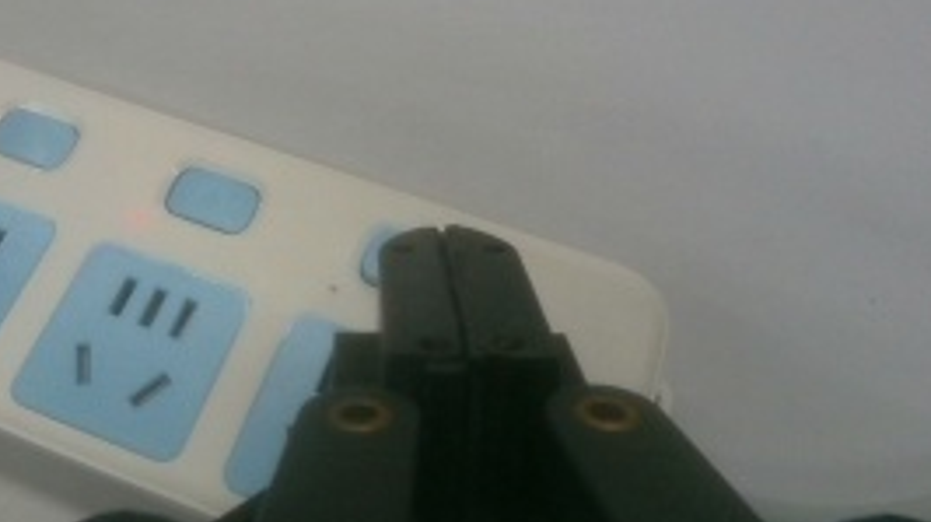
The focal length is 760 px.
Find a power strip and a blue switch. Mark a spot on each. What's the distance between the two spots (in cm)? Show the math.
Power strip: at (71, 264), depth: about 14.6 cm
Blue switch: at (33, 138), depth: about 15.9 cm
Offset in the image plane: about 2.9 cm
Depth offset = 15.9 - 14.6 = 1.3 cm
Distance = sqrt(offset in the image plane^2 + depth offset^2) = sqrt(2.9^2 + 1.3^2) = 3.2 cm
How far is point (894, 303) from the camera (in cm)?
17.5
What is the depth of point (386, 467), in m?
0.065
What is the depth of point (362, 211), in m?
0.152
